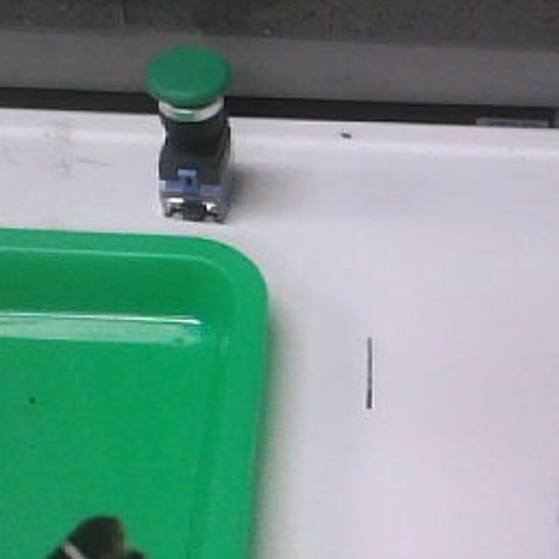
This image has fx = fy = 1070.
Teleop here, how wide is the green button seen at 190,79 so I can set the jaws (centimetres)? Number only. 3
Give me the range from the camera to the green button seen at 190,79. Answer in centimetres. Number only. 46
